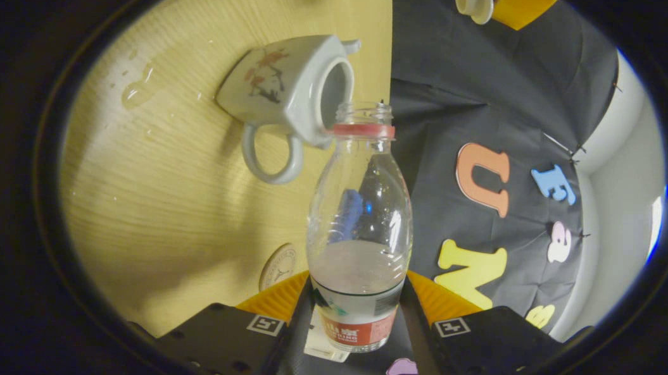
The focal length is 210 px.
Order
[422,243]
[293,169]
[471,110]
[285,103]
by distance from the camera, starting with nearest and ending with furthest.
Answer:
[285,103] < [293,169] < [422,243] < [471,110]

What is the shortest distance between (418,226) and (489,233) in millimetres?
310

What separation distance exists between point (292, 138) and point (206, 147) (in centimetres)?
7.2

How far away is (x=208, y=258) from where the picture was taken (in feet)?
0.497

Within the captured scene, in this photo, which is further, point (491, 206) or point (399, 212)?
point (491, 206)

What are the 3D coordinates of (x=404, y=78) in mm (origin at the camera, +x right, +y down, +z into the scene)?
(359, -665, 898)

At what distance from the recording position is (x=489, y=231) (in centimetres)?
59.2

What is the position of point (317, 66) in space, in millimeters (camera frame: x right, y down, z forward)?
(-11, -70, 87)

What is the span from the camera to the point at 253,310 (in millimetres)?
81

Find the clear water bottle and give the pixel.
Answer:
[359,223]

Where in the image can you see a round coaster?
[278,266]

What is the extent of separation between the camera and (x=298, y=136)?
0.358 ft

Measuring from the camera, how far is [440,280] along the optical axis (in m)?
0.541

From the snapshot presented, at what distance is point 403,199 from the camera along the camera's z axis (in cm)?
9.8

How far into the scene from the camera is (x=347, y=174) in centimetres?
9.6

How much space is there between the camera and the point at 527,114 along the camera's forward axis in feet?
2.231

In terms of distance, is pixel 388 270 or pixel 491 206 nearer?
pixel 388 270

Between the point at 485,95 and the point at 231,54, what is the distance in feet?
3.855

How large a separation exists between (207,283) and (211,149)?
0.143 m

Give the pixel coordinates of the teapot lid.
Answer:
(474,0)
